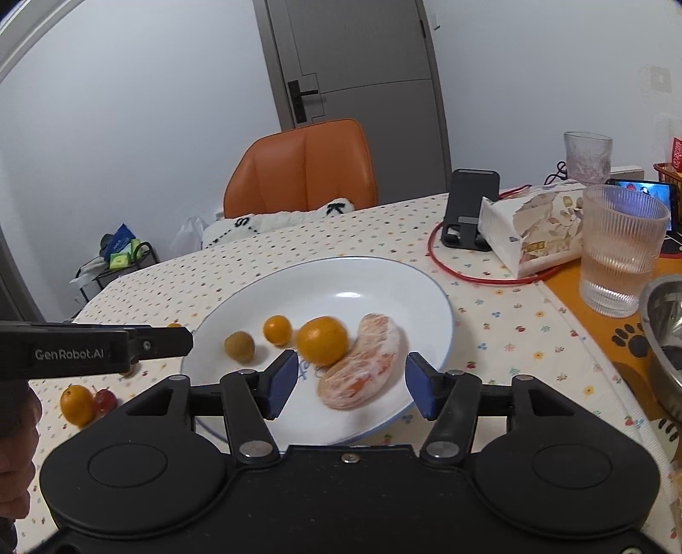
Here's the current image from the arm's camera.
- Tell me how far into the scene the red fruit at (105,401) sits, measured from the camera.
- 21.5 cm
- Does a 8.6 cm opening suffice to grasp the small orange fruit at (323,337) across its width? (Y/N)
- Y
- Which is more close to camera, the white plate at (346,289) or the small orange fruit at (323,337)?
- the small orange fruit
